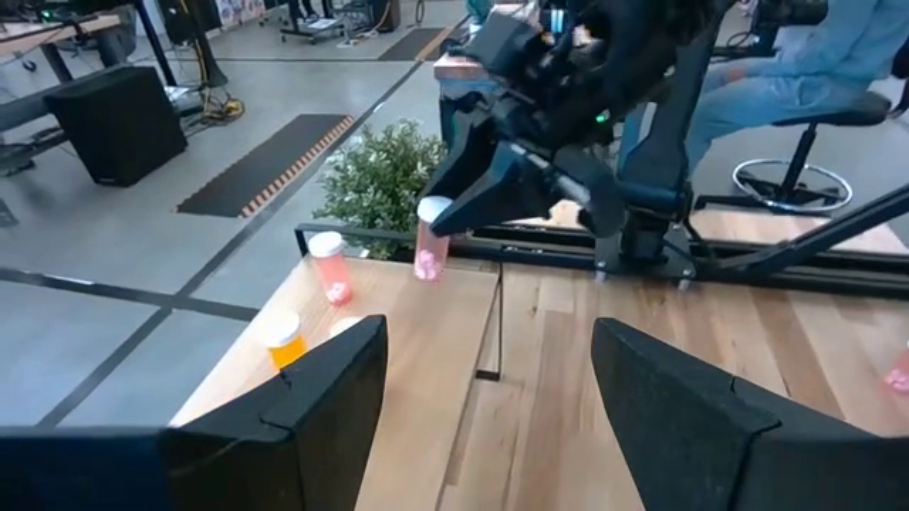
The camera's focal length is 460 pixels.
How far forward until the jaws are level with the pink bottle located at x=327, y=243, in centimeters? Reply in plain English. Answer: In the pointing direction, the distance still to close between the jaws and the pink bottle located at x=327, y=243 is 26.1 centimeters.
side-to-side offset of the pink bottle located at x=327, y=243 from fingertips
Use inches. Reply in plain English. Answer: Seen from the wrist camera, the pink bottle located at x=327, y=243 is offset from the fingertips by 4.6 inches to the left.
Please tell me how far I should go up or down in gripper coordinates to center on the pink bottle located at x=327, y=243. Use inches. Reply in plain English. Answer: In the end effector's frame, the vertical correction needed to align with the pink bottle located at x=327, y=243 is 2.4 inches down.
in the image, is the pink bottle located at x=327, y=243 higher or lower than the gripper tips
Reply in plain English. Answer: In the image, the pink bottle located at x=327, y=243 appears higher than the gripper tips.
